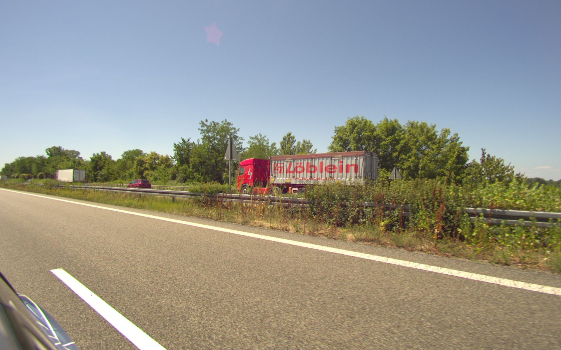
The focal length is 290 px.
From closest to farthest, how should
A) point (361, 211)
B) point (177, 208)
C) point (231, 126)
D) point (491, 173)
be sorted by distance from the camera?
point (361, 211) < point (177, 208) < point (491, 173) < point (231, 126)

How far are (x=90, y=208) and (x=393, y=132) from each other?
2862 cm

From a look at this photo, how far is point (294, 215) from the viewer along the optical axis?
30.6ft

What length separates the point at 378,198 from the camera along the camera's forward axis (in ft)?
25.6

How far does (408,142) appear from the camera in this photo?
30.2 metres

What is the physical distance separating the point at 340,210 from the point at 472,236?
3.17 meters

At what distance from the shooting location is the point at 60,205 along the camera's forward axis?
1615 centimetres

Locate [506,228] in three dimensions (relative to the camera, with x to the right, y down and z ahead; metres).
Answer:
(4.44, 1.02, 5.63)

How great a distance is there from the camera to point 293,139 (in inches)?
2137

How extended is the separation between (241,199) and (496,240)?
7.24 metres

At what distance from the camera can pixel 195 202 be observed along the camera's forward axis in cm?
1316

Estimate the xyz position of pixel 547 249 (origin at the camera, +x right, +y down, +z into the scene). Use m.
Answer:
(4.91, 1.33, 5.27)

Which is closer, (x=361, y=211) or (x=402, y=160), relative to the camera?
(x=361, y=211)

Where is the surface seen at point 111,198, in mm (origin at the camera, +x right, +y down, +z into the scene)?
(-10821, 1542, 19180)

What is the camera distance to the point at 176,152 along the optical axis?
190 ft

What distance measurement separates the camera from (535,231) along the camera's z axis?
6060 mm

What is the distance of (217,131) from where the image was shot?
54559mm

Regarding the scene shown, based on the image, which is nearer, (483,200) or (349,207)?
(483,200)

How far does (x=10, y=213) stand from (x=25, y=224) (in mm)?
4537

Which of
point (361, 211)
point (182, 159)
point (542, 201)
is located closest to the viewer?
point (542, 201)

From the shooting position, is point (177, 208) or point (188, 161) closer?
point (177, 208)

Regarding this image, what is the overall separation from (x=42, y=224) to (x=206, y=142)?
150 ft

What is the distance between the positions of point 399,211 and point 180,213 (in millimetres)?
8683
